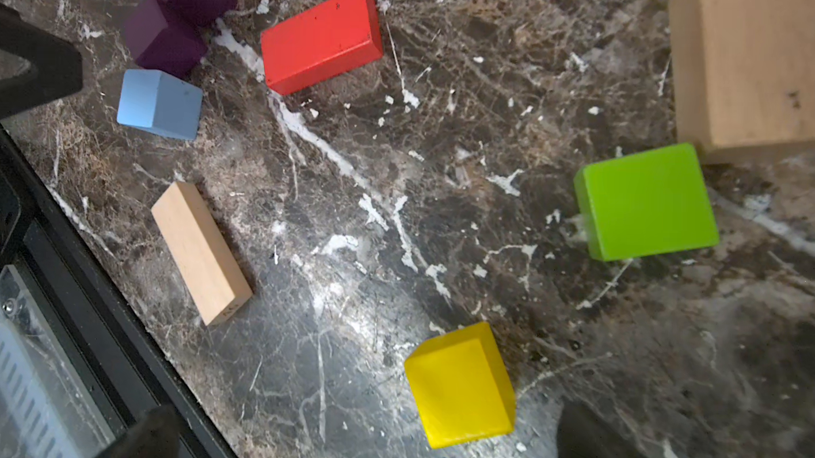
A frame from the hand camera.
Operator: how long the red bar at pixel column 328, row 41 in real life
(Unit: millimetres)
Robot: 62 millimetres
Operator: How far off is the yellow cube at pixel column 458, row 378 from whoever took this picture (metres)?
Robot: 0.135 metres
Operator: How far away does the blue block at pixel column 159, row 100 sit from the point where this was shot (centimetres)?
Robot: 21.0 centimetres
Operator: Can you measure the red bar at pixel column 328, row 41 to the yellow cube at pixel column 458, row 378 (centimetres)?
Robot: 14.8 centimetres
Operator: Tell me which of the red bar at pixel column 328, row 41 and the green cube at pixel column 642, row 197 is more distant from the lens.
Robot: the red bar
